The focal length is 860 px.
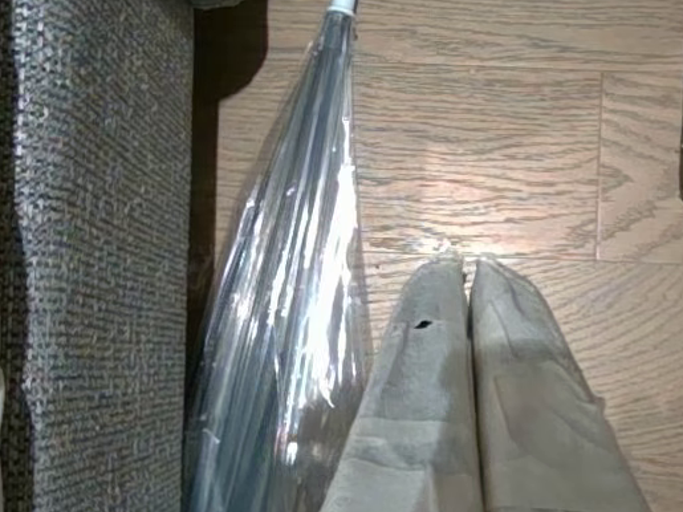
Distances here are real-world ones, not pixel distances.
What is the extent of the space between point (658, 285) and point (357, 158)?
0.750ft

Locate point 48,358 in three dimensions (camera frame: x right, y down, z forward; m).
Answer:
(-0.102, 0.037, 0.300)

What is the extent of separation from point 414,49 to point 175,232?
24.6cm

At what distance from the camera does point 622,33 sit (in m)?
0.605

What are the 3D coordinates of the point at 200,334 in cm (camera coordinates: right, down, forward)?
(-9.4, 5.5, 58.0)

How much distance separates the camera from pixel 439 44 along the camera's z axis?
614mm

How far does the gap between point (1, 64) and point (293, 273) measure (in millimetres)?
300

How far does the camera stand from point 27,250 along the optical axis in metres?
0.294

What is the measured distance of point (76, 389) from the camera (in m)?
0.322

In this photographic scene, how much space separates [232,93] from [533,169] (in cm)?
22.1

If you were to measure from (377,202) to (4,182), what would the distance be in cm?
34.3

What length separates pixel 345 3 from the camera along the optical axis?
60.5cm

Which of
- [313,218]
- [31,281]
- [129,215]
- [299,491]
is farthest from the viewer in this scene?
[313,218]

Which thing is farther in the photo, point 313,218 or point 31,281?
point 313,218

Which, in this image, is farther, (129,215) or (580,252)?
(580,252)

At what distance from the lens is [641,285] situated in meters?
0.583

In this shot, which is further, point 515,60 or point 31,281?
point 515,60

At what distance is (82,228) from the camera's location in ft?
1.072

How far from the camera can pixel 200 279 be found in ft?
1.972

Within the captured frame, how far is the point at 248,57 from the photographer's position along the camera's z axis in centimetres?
62.7

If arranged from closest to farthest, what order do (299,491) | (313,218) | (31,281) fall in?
(31,281) → (299,491) → (313,218)

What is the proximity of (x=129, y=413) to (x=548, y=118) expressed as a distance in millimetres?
368

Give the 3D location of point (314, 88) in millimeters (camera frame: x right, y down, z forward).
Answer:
(-17, -113, 597)
